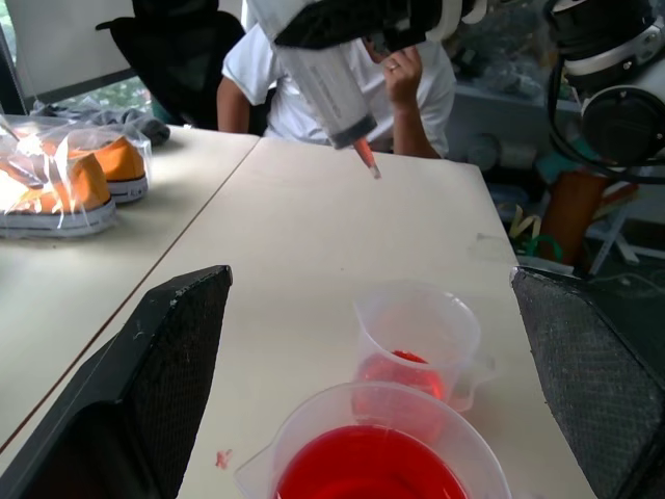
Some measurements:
### What distance is the spot at pixel <425, 104> from the camera at?
97.4 cm

### The spot at pixel <604, 469> is it farther from camera than the spot at pixel <237, 79>?
No

### I'd like the distance from the camera to the spot at pixel <181, 280>.
8.6 cm

### The spot at pixel <339, 135> and the spot at pixel <623, 428>: which of them is farther from the lens?
The spot at pixel <339, 135>

### I need to know if the spot at pixel <197, 362> is closer than 11 cm to the camera.
Yes

### Could you work out the distance between the spot at pixel <181, 280> and the spot at pixel <604, 469>?
8.5 cm

